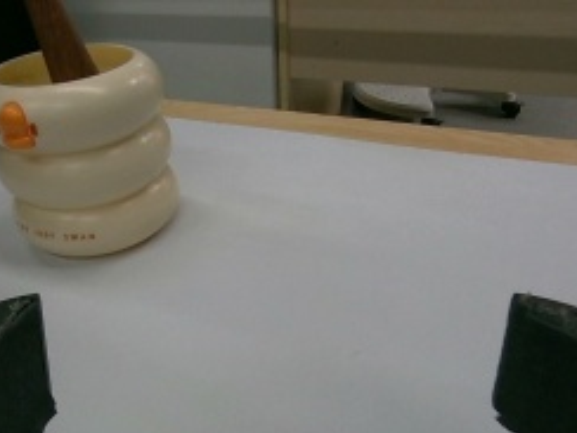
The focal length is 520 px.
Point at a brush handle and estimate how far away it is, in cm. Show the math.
Position in the image: (65, 53)
Edges: (41, 44), (77, 31)
Size in pixels = sqrt((77 - 41)^2 + (44 - 31)^2) = 38 px
Actual size ≈ 2.0 cm
Distance from the camera = focal length * actual size / size in pixels = 520 * 2.0 / 38 = 27.4 cm
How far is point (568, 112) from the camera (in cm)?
184.0
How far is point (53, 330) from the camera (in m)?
0.257
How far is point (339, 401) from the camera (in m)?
0.209
